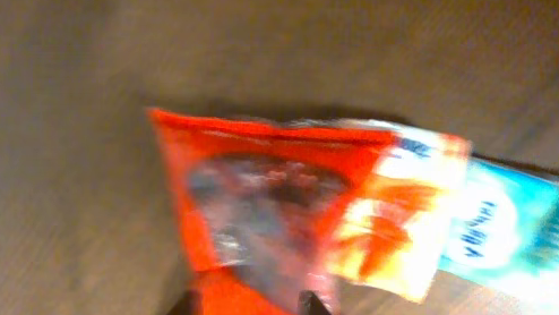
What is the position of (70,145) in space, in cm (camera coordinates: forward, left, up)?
(22.2, 13.3, 0.8)

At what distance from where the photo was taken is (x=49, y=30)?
225 mm

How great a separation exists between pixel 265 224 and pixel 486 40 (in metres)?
0.143

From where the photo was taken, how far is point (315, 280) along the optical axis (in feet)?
0.628

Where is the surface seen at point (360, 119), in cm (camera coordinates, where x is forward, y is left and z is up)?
(19.9, -4.2, 2.0)

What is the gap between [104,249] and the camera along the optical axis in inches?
8.62

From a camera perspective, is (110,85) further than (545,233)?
Yes

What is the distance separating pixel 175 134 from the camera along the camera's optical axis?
206 millimetres

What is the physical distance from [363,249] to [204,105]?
118 millimetres

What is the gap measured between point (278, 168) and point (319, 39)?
0.242ft

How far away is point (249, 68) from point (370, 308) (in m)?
0.147

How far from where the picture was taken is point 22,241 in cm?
22.8

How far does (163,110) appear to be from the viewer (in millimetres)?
213

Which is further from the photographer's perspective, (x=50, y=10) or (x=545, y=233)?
(x=50, y=10)

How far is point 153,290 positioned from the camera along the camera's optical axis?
21.5 centimetres

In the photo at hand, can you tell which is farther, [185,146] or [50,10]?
[50,10]

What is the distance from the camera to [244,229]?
7.61 inches

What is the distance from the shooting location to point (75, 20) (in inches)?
8.77

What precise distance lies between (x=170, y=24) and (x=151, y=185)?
9.6 cm

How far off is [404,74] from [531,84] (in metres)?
0.058

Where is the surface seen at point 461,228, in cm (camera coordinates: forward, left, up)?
(18.5, -8.8, -3.5)
